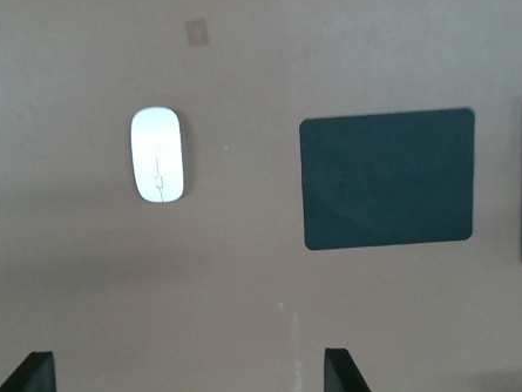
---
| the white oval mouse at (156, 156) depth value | 20.8 in. |
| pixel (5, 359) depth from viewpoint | 22.9 in. |
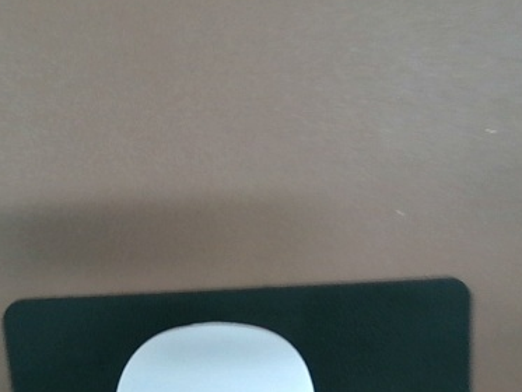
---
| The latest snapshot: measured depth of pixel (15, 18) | 8.9 in. |
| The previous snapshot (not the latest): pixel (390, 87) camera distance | 21.3 in. |
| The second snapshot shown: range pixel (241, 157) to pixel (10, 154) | 3.9 in. |
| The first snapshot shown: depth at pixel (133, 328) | 22.9 in. |
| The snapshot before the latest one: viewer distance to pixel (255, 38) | 20.5 in. |
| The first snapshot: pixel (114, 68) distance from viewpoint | 20.3 in. |
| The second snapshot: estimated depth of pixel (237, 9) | 8.9 in. |
